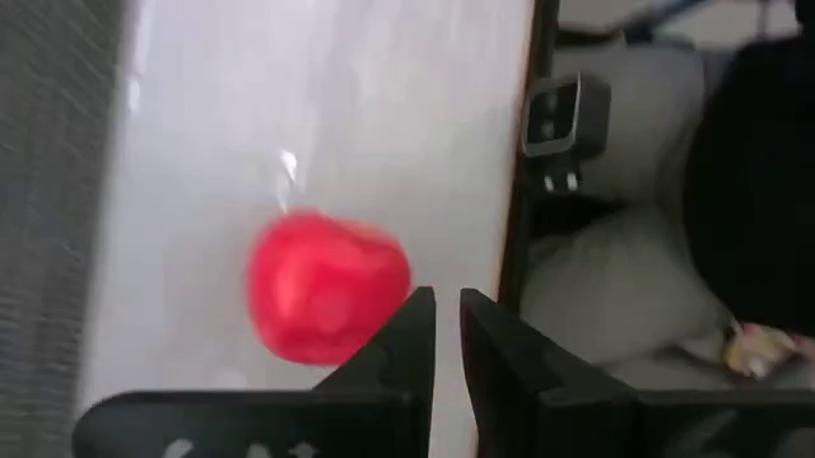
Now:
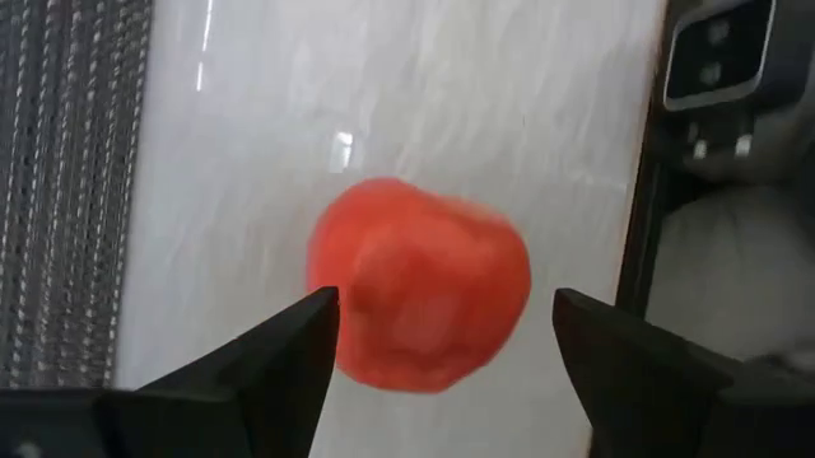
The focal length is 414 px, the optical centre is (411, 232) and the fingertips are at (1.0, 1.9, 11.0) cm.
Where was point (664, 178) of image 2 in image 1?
[530, 205]
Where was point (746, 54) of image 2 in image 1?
[565, 118]
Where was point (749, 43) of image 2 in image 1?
[567, 111]
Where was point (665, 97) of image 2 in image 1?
[524, 141]
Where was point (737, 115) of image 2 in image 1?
[565, 160]
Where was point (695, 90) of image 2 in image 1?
[540, 139]
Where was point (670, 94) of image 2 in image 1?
[527, 140]
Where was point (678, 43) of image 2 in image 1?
[530, 106]
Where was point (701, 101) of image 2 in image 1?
[543, 148]
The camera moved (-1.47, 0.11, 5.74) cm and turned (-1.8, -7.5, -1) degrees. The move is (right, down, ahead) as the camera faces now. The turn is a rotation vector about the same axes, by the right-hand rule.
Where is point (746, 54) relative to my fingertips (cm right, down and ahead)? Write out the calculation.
Match in image 1: (565, 118)
Lens distortion: small
Without the rotation = (565, 118) rotated by (1.8, 7.5, 1) degrees = (634, 100)
Disparity in x = 634 − 746 = -112 px
Pixels from centre = 634 − 411 = 223 px
Depth = (focal length × move right − pixels from centre × move ahead) / disparity = (414 × (-1.47) − 223 × 5.74) / (-112) = (-608.58 − 1280.02) / (-112) = -1888.6 / (-112) = 16.9 cm
Right of the camera ≈ 13.9 cm
Down from the camera ≈ -7.4 cm
From the fingertips = (right, down, depth) − fingertips = (13.9, -7.4, 16.9) − (1.0, 1.9, 11.0) = (12.9, -9.3, 5.9) cm
Would closing now pinch that exact spot? no
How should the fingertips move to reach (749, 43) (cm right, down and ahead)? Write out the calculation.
Match in image 1: (567, 111)
Lens distortion: small
Without the rotation = (567, 111) rotated by (1.8, 7.5, 1) degrees = (637, 92)
Disparity in x = 637 − 749 = -112 px
Pixels from centre = 637 − 411 = 226 px
Depth = (focal length × move right − pixels from centre × move ahead) / disparity = (414 × (-1.47) − 226 × 5.74) / (-112) = (-608.58 − 1297.24) / (-112) = -1905.82 / (-112) = 17.0 cm
Right of the camera ≈ 14.1 cm
Down from the camera ≈ -7.9 cm
From the fingertips = (right, down, depth) − fingertips = (14.1, -7.9, 17.0) − (1.0, 1.9, 11.0) = (13.1, -9.8, 6.0) cm
Would closing now pinch that exact spot? no
